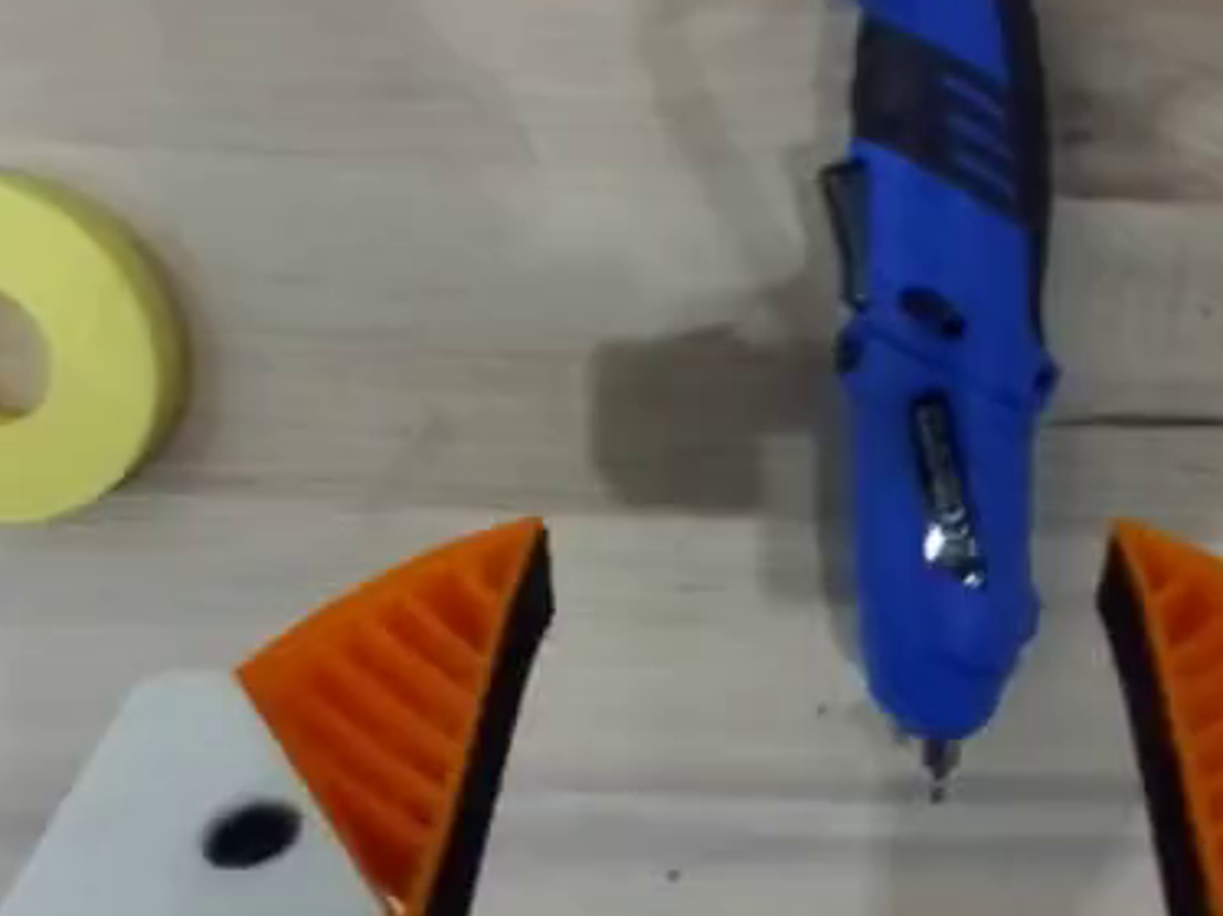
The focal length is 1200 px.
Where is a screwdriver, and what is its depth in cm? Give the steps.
Position in the image: (933, 384)
Edge pixels: (838, 367), (1051, 363)
Size in pixels = √((1051 − 838)² + (367 − 363)²) = 213 px
Physical size ≈ 5.4 cm
Distance from the camera = focal length × physical size ÷ size in pixels = 1200 × 5.4 ÷ 213 = 30.4 cm
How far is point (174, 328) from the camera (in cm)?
31.9
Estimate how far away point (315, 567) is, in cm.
34.3
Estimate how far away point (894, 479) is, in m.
0.306
